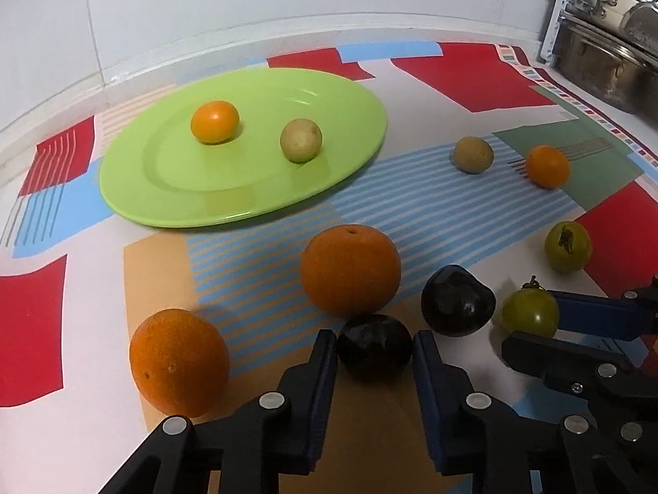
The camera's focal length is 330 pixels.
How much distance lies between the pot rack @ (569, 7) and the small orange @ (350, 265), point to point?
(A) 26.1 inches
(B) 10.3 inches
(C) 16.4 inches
A
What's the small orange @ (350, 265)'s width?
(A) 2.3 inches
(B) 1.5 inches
B
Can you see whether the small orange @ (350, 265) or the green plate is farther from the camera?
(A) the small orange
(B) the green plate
B
